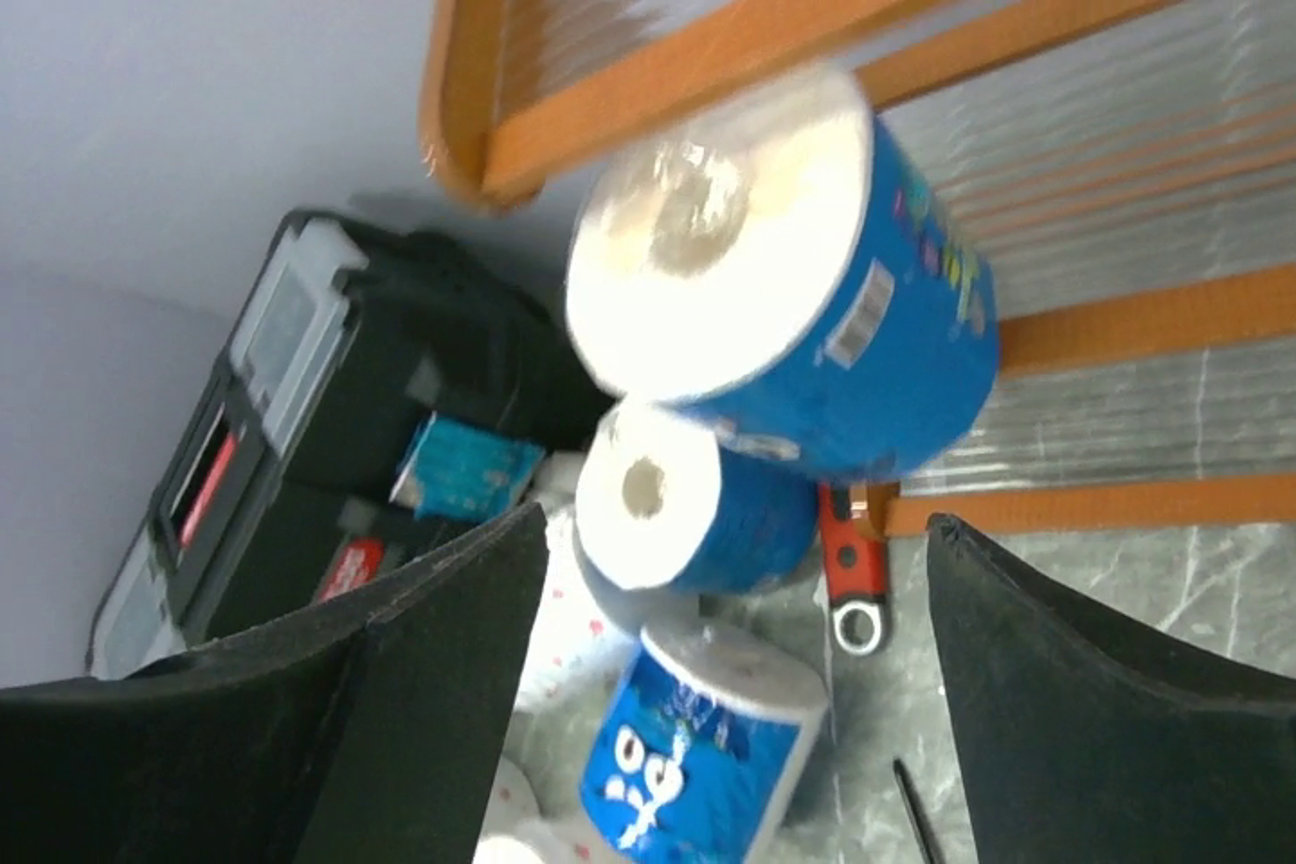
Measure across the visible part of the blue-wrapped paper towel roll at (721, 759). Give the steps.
Actual span ~ 10.3 cm
Edge pixels: (609, 711), (791, 789)
Span in pixels = sqrt((791 - 609)**2 + (789 - 711)**2) = 198 px
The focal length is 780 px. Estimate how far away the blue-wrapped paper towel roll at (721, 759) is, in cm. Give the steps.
Distance from the camera = focal length * actual span / span in pixels = 780 * 10.3 / 198 = 40.6 cm
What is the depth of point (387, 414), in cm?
48.3
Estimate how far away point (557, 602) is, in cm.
45.5
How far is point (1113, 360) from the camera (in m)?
0.255
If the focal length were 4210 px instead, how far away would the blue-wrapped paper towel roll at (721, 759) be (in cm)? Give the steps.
Distance from the camera = focal length * actual span / span in pixels = 4210 * 10.3 / 198 = 219.0 cm
